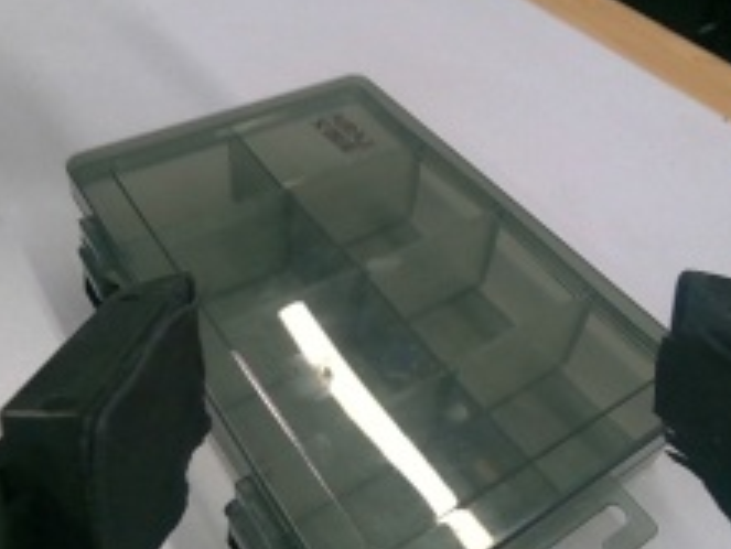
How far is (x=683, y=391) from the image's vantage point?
91 millimetres

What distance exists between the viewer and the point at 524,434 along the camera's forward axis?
7.99 inches

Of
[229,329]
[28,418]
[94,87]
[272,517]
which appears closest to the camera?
[28,418]

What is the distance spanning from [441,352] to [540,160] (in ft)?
0.581

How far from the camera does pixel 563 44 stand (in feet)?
1.502

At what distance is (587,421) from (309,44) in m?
0.305

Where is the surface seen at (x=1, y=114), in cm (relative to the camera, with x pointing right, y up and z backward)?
(-18.2, 8.0, -35.9)

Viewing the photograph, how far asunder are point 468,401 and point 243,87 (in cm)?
24.9

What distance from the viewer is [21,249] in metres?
0.294

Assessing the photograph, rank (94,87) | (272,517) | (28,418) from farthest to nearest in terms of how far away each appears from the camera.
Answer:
(94,87) → (272,517) → (28,418)

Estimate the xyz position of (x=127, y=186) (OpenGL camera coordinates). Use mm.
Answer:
(-87, 32, -265)

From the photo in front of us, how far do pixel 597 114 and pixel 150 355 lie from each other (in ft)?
1.221

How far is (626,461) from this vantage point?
0.196 meters

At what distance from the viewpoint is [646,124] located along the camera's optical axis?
1.304 ft

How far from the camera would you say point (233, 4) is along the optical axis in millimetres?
461

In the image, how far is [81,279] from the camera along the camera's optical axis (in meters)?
0.284

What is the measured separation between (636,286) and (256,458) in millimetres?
194

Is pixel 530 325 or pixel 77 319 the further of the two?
pixel 77 319

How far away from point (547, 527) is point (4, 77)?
1.162 ft

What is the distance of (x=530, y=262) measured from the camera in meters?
0.262

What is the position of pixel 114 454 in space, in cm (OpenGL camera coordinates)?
(-2.3, -1.7, -6.6)
